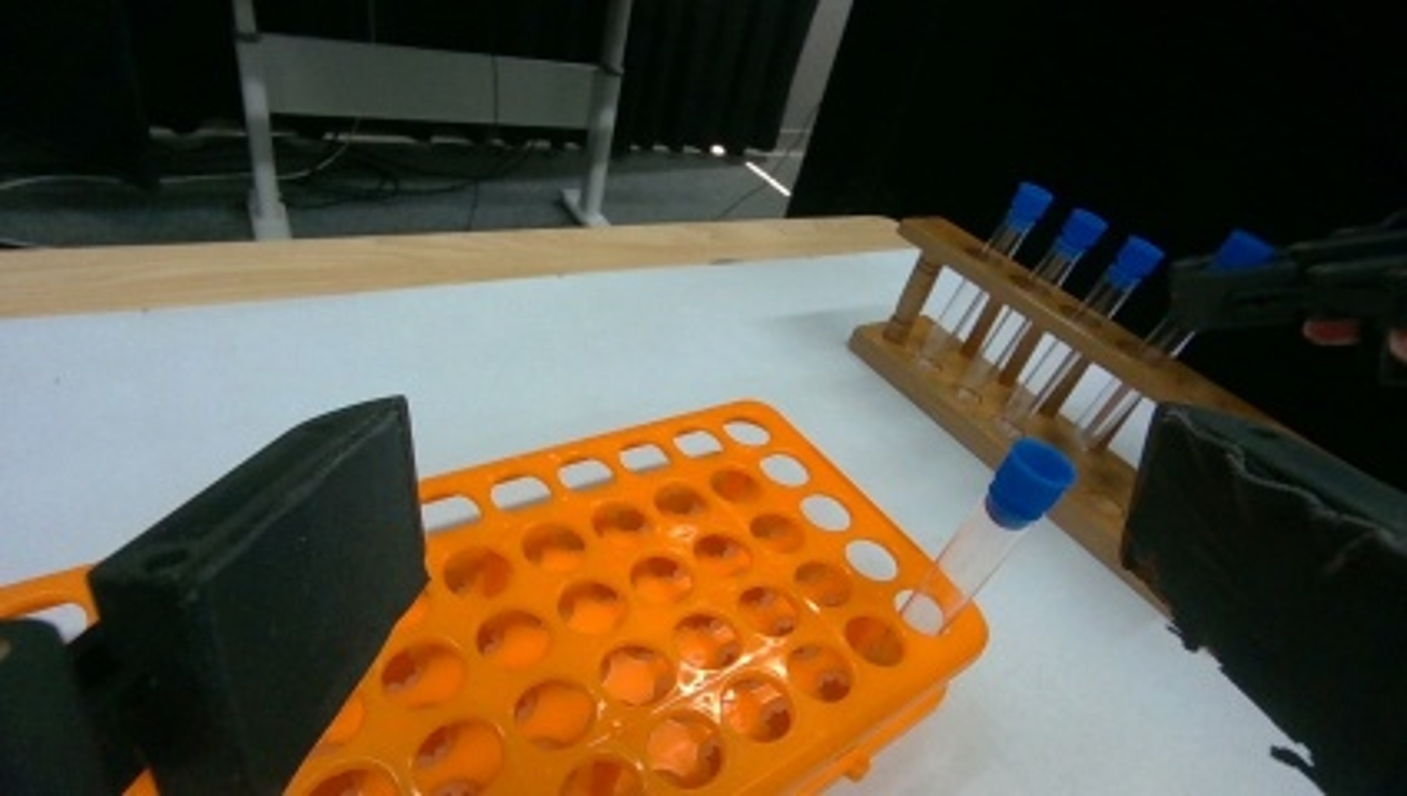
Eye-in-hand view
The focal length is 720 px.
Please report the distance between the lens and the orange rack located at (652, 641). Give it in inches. Maybe 7.4 inches.
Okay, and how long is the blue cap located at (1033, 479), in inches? 0.9 inches, roughly.
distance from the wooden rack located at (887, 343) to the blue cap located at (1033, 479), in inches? Estimated: 10.3 inches.
